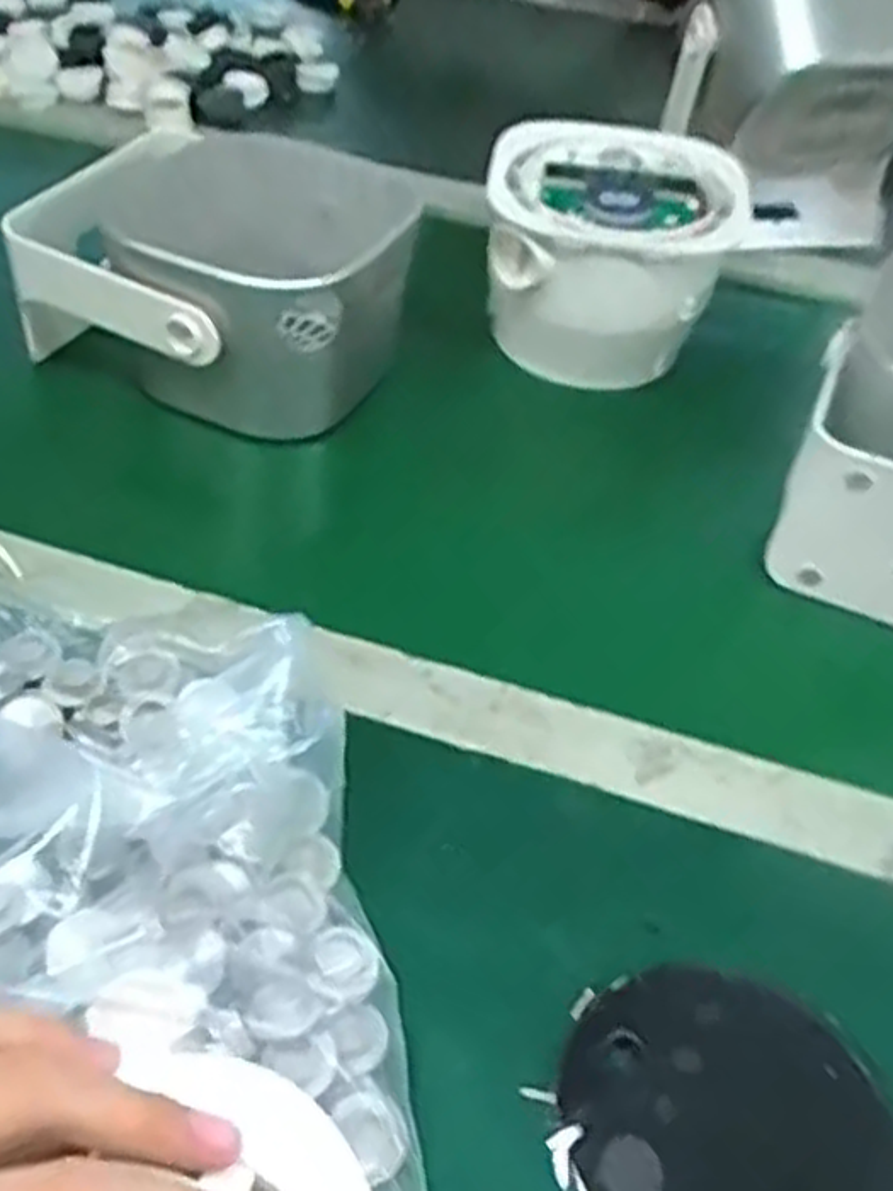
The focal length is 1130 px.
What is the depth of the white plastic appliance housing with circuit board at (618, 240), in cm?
65.1
